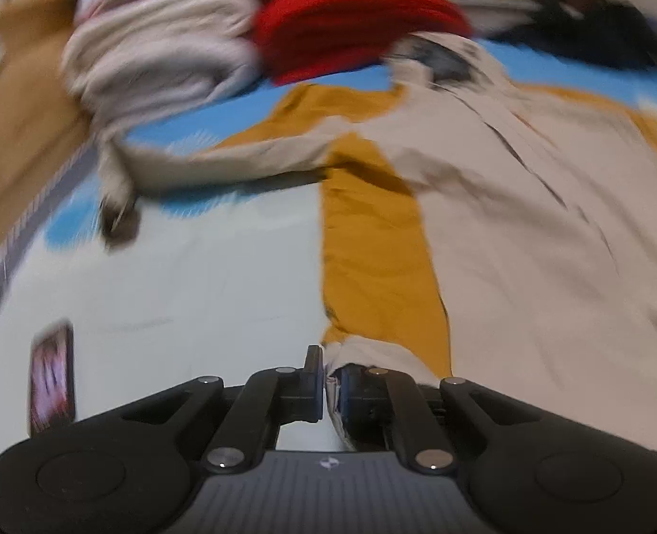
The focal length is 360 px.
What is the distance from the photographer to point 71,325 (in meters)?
0.362

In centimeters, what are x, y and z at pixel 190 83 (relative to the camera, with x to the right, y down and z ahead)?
(-36.7, -48.5, 79.8)

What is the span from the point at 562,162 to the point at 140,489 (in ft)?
1.698

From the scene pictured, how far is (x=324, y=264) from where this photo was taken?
33.6 cm

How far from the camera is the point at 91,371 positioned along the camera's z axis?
1.010ft

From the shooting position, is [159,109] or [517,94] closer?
[517,94]

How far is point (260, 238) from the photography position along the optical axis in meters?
0.403

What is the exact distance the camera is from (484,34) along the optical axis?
3.229 ft

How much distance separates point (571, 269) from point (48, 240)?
812mm

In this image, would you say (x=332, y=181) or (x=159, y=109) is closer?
(x=332, y=181)

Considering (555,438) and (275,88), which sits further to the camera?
(275,88)

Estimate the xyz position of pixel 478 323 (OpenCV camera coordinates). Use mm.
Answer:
(120, 45, 264)

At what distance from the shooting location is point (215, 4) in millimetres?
706

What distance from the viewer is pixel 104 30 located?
0.686 meters

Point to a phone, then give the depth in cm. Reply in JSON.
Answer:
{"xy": [53, 374], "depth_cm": 30.4}

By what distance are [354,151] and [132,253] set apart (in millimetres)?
329

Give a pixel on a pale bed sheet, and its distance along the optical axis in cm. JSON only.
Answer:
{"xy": [189, 283], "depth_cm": 37.2}

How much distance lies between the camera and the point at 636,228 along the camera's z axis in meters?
0.273

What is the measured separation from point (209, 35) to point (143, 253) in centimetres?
66.6

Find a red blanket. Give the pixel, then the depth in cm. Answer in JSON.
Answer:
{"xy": [356, 21], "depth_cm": 72.6}
